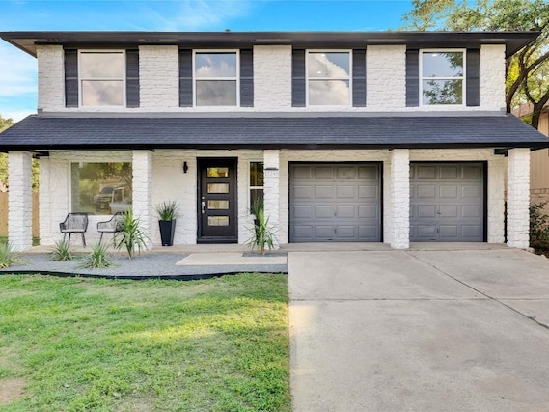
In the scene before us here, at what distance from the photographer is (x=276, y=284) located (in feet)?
19.3

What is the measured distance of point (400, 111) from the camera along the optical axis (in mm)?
10203

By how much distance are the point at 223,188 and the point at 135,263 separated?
11.9 ft

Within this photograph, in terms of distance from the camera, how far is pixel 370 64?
33.4 feet

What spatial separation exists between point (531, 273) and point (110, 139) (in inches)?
376

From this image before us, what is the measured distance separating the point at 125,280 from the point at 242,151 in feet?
16.7

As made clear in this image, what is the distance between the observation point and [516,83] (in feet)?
41.6

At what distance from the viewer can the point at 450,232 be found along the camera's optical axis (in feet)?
33.7

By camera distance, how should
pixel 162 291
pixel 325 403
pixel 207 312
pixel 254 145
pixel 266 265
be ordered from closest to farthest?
pixel 325 403 < pixel 207 312 < pixel 162 291 < pixel 266 265 < pixel 254 145

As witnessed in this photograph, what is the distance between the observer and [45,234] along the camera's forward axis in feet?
33.6

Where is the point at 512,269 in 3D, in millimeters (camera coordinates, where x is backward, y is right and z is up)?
(-6859, 4631, -1236)

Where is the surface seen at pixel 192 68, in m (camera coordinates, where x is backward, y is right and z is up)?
(-10.33, -2.32, 3.92)

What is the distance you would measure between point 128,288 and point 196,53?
7.20 m

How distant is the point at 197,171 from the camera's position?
10.4 metres

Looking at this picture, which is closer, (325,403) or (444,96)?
(325,403)

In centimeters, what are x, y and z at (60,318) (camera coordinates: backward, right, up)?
(-437, -254, -134)

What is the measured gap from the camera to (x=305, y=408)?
100 inches

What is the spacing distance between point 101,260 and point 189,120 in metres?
4.54

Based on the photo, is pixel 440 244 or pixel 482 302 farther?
pixel 440 244

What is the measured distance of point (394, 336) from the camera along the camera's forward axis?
3.80 metres

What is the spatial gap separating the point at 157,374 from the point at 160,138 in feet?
23.2

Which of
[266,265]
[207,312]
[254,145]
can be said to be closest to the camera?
[207,312]

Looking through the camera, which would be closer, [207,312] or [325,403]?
[325,403]
